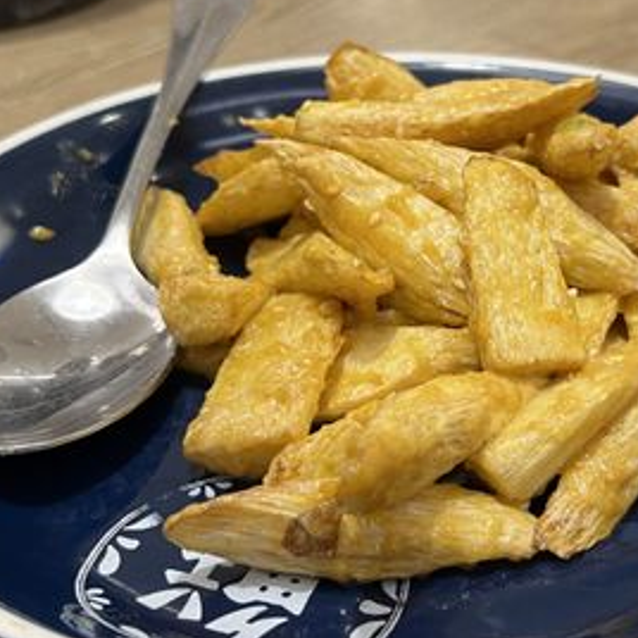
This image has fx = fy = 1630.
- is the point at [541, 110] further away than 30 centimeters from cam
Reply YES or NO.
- YES
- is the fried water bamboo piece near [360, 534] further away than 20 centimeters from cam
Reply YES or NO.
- YES
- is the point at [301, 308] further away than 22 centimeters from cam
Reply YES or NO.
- YES
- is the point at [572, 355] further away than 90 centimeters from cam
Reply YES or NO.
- NO
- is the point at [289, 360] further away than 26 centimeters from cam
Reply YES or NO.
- YES
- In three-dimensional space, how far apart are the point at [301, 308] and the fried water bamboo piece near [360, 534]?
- About 7.5 centimeters
